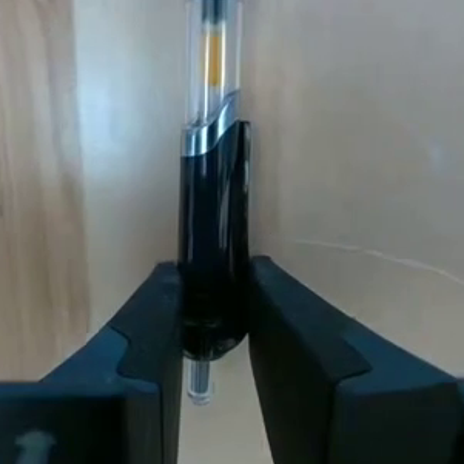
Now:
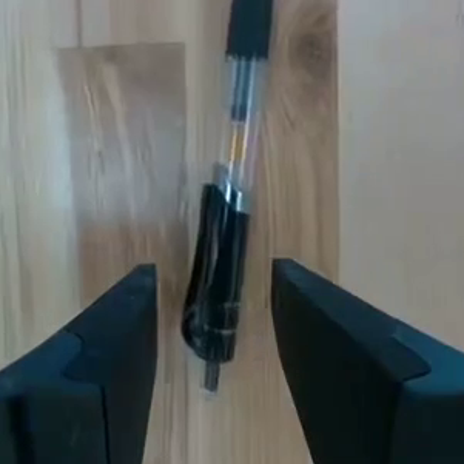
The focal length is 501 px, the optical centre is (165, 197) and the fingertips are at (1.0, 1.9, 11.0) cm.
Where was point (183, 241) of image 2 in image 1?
out of view
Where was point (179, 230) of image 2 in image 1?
out of view
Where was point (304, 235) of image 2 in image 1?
[37, 121]
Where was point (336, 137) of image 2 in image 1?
out of view
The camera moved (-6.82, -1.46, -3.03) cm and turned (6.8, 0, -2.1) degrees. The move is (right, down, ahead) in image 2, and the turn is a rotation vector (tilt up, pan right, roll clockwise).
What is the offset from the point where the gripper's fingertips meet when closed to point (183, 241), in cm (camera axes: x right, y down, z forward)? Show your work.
Same point in image 1: out of view, so can't triangulate
Depth by eye: about 14.9 cm
Right of the camera = (x - centre x) * depth / focal length = (183 - 165) * 14.9 / 501 = 0.5 cm
Down from the camera = (y - centre y) * depth / focal length = (241 - 197) * 14.9 / 501 = 1.3 cm
From the fingertips = (right, down, depth) - fingertips = (0.5, 1.3, 14.9) - (1.0, 1.9, 11.0) = (-0.5, -0.6, 3.9) cm
Is that point where the fingertips would close? no
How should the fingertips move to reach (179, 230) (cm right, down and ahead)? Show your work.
Same point in image 1: out of view, so can't triangulate
Depth by eye: about 14.9 cm
Right of the camera = (x - centre x) * depth / focal length = (179 - 165) * 14.9 / 501 = 0.4 cm
Down from the camera = (y - centre y) * depth / focal length = (230 - 197) * 14.9 / 501 = 1.0 cm
From the fingertips = (right, down, depth) - fingertips = (0.4, 1.0, 14.9) - (1.0, 1.9, 11.0) = (-0.6, -0.9, 3.9) cm
Is that point where the fingertips would close? no
